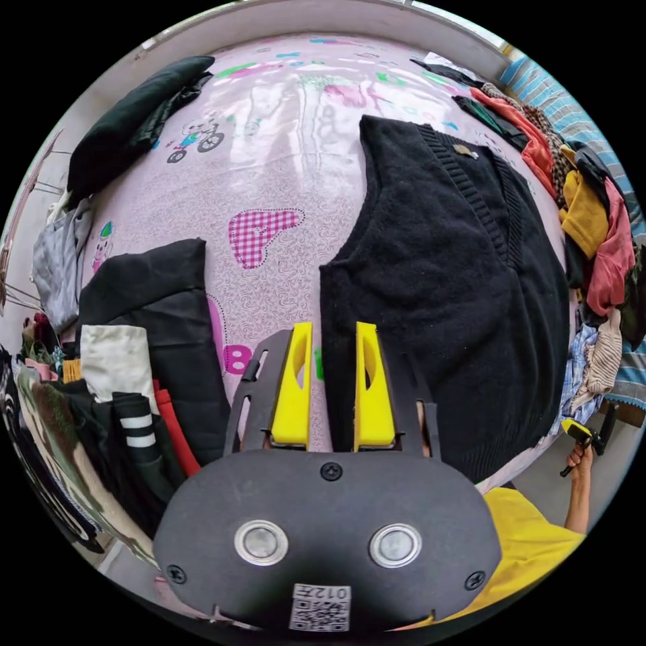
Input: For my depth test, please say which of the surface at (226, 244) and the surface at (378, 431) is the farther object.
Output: the surface at (226, 244)
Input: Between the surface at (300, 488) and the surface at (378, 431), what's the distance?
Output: 0.035 m
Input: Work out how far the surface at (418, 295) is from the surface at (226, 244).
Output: 0.235 m
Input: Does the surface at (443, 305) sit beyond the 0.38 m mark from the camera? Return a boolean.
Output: false
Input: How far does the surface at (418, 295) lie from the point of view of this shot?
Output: 0.198 m
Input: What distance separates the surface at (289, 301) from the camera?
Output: 0.203 m
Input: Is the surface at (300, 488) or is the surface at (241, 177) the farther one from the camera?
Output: the surface at (241, 177)
